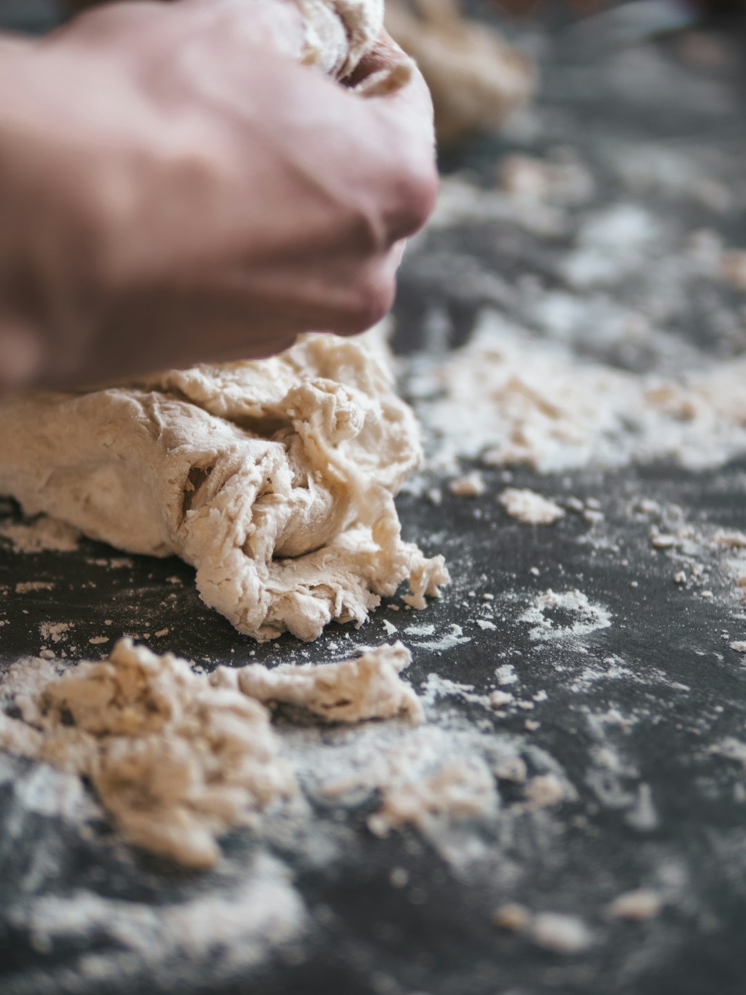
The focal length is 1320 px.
[INFO] the dough crumb at x=334, y=687 depth value: 0.340 m
[INFO] the spot at pixel x=143, y=318 distance from the dough crumb at x=334, y=687: 0.110 m
[INFO] the spot at pixel x=707, y=526 distance from the spot at pixel x=597, y=500: 0.038 m
[INFO] the spot at pixel x=18, y=810 z-depth: 0.314 m
[INFO] greater camera distance (the spot at pixel x=597, y=500, the spot at pixel x=143, y=318): the spot at pixel x=597, y=500
[INFO] the spot at pixel x=707, y=526 camera range: 0.441 m
